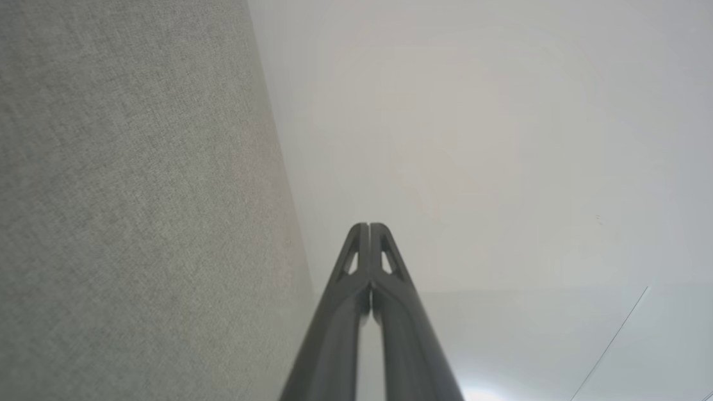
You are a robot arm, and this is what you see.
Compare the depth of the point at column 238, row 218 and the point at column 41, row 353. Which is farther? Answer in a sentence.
When the point at column 238, row 218 and the point at column 41, row 353 are compared by camera distance, the farther is the point at column 238, row 218.
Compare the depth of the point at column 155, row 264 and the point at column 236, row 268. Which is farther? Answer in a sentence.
When the point at column 155, row 264 and the point at column 236, row 268 are compared by camera distance, the farther is the point at column 236, row 268.
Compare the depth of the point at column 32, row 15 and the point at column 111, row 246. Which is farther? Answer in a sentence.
When the point at column 32, row 15 and the point at column 111, row 246 are compared by camera distance, the farther is the point at column 111, row 246.
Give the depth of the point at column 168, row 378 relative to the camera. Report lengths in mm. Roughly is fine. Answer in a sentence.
The point at column 168, row 378 lies at roughly 206 millimeters from the camera.
